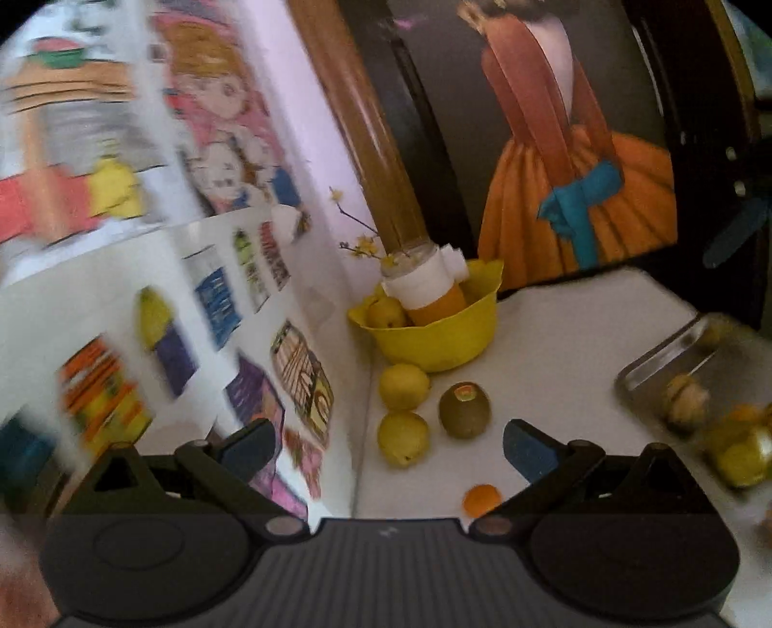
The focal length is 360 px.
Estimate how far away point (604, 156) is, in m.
0.651
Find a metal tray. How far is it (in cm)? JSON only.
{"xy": [666, 358], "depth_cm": 32.4}
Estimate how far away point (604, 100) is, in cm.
58.5
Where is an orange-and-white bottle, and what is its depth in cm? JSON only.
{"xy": [430, 290], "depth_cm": 44.3}
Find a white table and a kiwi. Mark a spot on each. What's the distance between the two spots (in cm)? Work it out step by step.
White table: at (555, 348), depth ≈ 43.8 cm
Kiwi: at (464, 409), depth ≈ 34.8 cm
Offset in the image plane ≈ 15.5 cm
Depth offset = 43.8 - 34.8 = 9.0 cm
Distance = sqrt(offset in the image plane^2 + depth offset^2) = sqrt(15.5^2 + 9.0^2) = 17.9 cm
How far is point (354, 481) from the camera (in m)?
0.342
